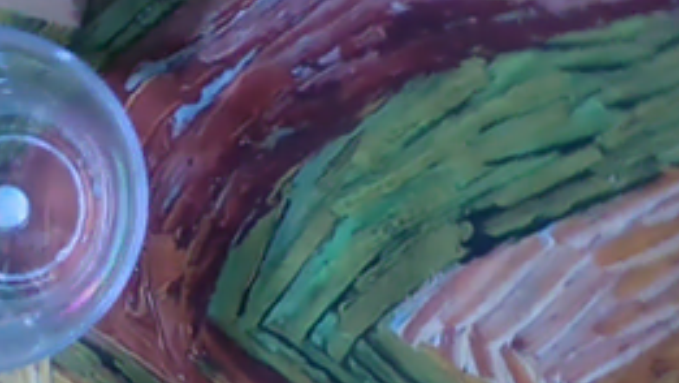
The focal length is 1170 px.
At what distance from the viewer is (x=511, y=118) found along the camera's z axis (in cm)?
44.8

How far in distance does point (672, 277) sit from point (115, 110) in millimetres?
245

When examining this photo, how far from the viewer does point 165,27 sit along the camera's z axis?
42.7 centimetres

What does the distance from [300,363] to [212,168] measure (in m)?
0.08

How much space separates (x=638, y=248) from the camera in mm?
454

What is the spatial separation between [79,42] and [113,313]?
0.10m

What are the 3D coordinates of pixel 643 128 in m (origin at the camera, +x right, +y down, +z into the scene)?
(0.112, -0.023, 0.457)

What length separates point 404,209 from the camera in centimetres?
44.1

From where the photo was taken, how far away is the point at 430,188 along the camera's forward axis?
1.452ft

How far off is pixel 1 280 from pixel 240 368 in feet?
0.31

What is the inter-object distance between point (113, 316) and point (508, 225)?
5.90 inches

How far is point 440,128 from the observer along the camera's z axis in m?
0.44

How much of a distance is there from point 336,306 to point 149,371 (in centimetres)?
7.3

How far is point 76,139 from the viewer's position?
38.2 cm

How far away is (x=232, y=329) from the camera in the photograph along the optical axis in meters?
0.43

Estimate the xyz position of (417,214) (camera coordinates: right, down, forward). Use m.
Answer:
(0.029, 0.009, 0.442)

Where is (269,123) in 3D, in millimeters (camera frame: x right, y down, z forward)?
(-26, -25, 432)

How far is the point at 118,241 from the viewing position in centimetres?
31.5
